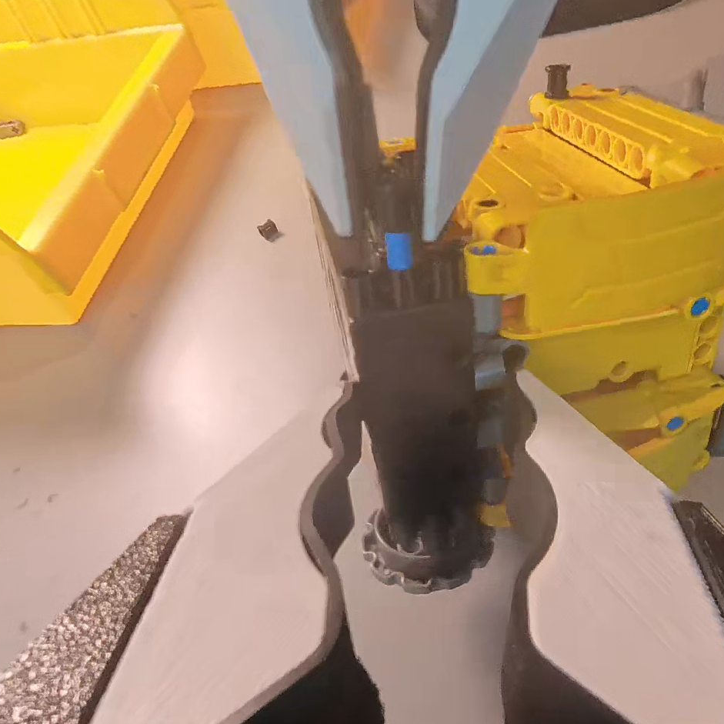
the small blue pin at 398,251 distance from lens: 11cm.
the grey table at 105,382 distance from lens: 31cm.
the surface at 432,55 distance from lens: 11cm.
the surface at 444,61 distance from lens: 10cm.
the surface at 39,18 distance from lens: 43cm.
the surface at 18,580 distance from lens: 25cm.
